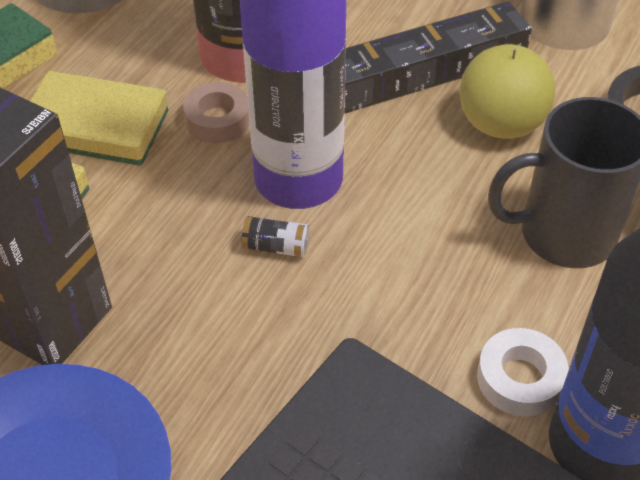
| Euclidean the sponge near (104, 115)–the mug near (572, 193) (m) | 0.401 |
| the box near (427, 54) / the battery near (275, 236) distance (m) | 0.236 |
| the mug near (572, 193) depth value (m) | 0.742 |
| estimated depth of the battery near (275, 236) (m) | 0.796 |
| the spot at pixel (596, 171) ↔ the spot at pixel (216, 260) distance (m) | 0.299 |
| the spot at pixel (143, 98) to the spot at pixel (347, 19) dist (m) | 0.229 |
